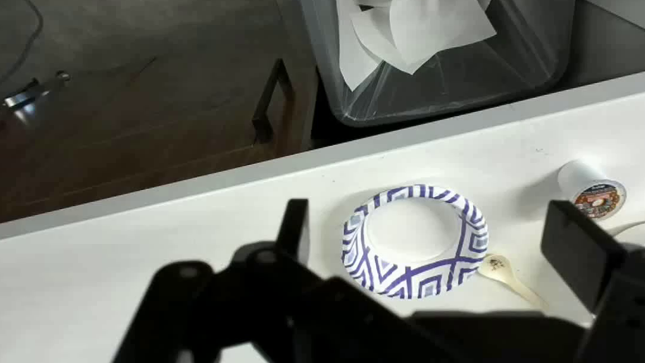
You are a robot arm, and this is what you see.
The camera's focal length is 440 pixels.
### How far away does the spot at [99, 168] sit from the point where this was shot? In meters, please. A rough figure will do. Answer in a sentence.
Measured from the camera, the spot at [99, 168] is 0.70 m away.

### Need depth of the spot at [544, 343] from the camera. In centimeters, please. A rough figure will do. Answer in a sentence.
The spot at [544, 343] sits 9 cm from the camera.

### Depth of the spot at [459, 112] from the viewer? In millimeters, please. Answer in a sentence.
Relative to the camera, the spot at [459, 112] sits at a depth of 692 mm.

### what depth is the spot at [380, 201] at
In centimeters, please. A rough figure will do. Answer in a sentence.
The distance between the lens and the spot at [380, 201] is 44 cm.

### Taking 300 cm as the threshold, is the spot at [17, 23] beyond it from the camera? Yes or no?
No

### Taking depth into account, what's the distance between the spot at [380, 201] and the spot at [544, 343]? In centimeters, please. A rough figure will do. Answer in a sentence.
The segment joining the spot at [380, 201] and the spot at [544, 343] has a length of 35 cm.

